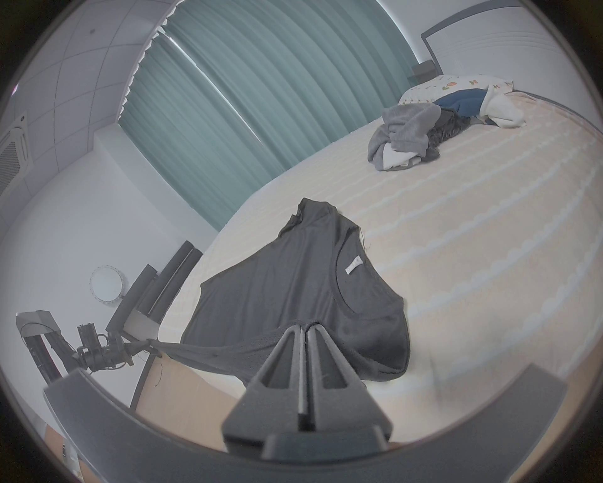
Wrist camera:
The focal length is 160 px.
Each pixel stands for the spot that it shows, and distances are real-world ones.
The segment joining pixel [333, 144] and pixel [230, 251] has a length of 1.06m.
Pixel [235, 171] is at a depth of 1.81m.
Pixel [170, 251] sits 1.95m from the camera.
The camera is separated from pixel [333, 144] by 1.13m.
